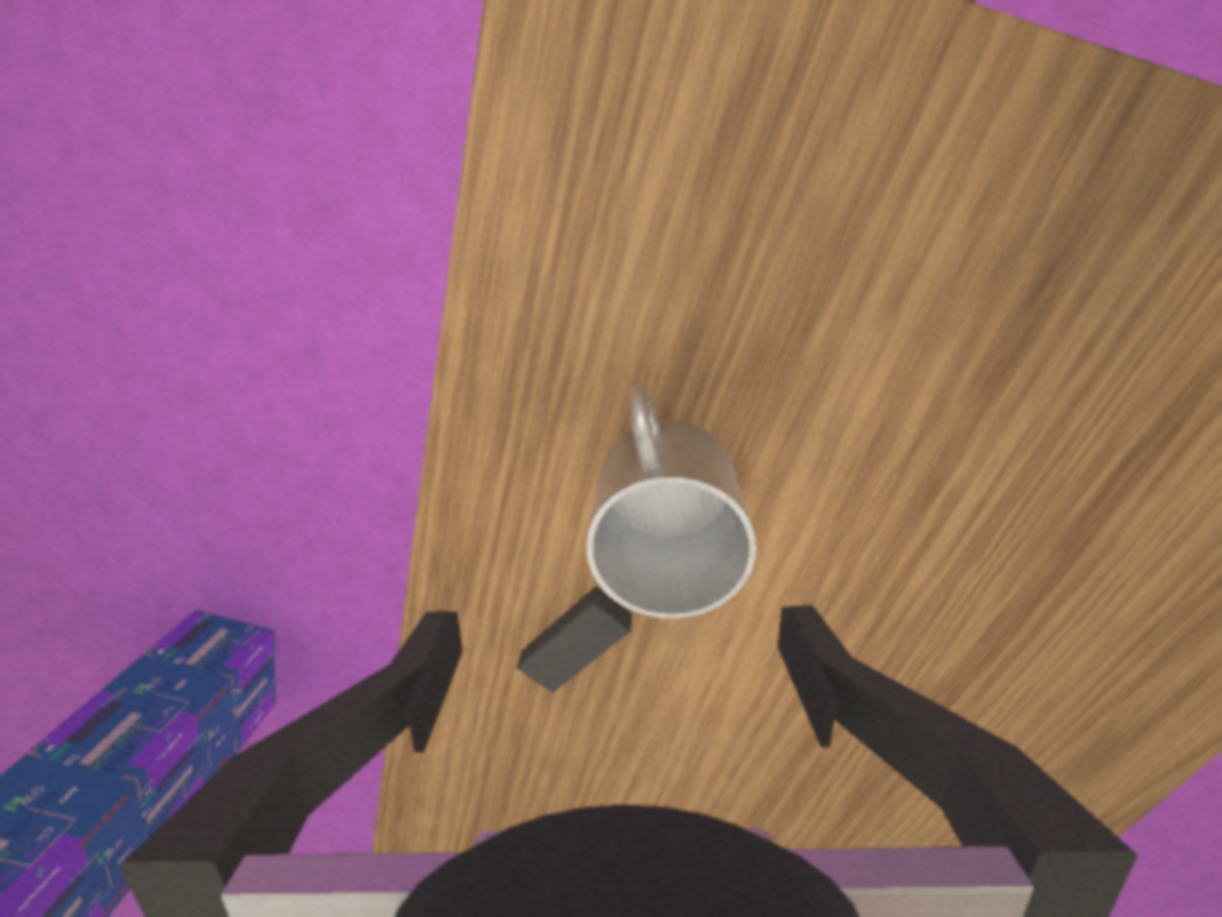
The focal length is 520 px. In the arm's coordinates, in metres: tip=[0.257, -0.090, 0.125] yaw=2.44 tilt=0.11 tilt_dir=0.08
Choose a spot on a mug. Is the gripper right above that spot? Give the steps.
Mug: at (669, 524)
Spot straight below the gripper: (636, 440)
Error right in the image ≈ 0.020 m
Error up in the image ≈ -0.088 m
Image right, in the arm's axes = (cos(yaw), sin(yaw)) = (cos(2.44), sin(2.44)) = (-0.764, 0.645)
Image up, in the arm's axes = (-sin(yaw), cos(yaw)) = (-0.645, -0.764)
Move = error right × image right + error up × image up = 0.020 × (-0.764, 0.645) + (-0.088) × (-0.645, -0.764) = (0.041, 0.080) m
Goal = tip + move = (0.257, -0.090) + (0.041, 0.080) = (0.298, -0.010) m
Distance to move = √(0.041² + 0.080²) = 0.090 m
Lined up (within 0.02 m)? 0.090 ≥ 0.02, so no
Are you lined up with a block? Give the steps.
Block: at (575, 640)
Spot straight below the gripper: (636, 440)
Error right in the image ≈ -0.046 m
Error up in the image ≈ -0.178 m
Image right, in the arm's axes = (cos(yaw), sin(yaw)) = (cos(2.44), sin(2.44)) = (-0.764, 0.645)
Image up, in the arm's axes = (-sin(yaw), cos(yaw)) = (-0.645, -0.764)
Move = error right × image right + error up × image up = -0.046 × (-0.764, 0.645) + (-0.178) × (-0.645, -0.764) = (0.150, 0.106) m
Goal = tip + move = (0.257, -0.090) + (0.150, 0.106) = (0.407, 0.016) m
Distance to move = √(0.150² + 0.106²) = 0.184 m
Lined up (within 0.02 m)? 0.184 ≥ 0.02, so no
